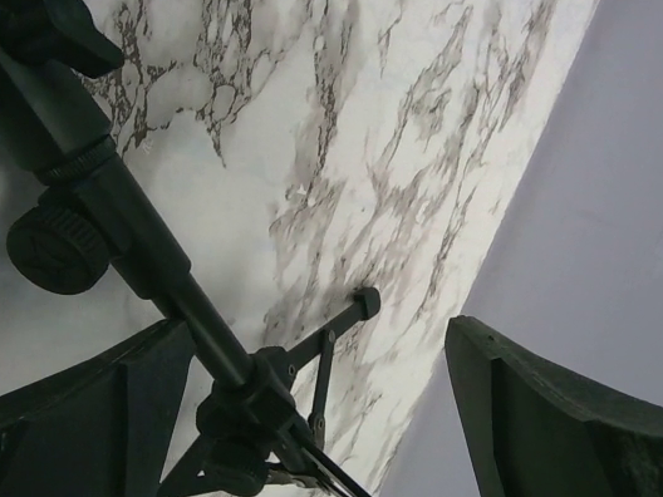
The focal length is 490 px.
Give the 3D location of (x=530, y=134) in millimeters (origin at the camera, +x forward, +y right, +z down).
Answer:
(378, 153, -87)

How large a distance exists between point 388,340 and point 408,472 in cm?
18.0

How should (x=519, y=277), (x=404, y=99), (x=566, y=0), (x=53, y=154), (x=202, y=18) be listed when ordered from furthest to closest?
(x=519, y=277), (x=566, y=0), (x=404, y=99), (x=202, y=18), (x=53, y=154)

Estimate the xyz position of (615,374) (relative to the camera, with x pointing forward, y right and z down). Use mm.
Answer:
(356, 210, 93)

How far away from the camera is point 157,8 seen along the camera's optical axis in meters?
0.14

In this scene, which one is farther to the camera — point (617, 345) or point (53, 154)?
point (617, 345)

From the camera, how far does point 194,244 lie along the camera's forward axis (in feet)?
0.61

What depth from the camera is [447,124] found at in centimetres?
28.4

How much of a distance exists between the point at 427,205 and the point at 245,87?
158 mm

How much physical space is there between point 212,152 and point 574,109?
327mm

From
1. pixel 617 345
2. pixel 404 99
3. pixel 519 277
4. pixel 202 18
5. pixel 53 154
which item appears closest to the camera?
pixel 53 154

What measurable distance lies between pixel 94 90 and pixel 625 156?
1.203 ft

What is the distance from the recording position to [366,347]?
1.034 ft

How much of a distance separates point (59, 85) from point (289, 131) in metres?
0.10

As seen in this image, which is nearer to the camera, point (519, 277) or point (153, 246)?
point (153, 246)

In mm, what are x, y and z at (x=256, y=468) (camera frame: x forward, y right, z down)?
(156, -24, 71)

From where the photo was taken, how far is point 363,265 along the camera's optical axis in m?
0.28

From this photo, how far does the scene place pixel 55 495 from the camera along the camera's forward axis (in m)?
0.08

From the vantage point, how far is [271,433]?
157 millimetres

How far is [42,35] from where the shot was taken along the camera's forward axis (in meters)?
0.10

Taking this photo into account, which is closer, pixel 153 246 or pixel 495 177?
pixel 153 246

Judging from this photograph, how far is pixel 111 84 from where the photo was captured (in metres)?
0.14

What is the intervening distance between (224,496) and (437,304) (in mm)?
199
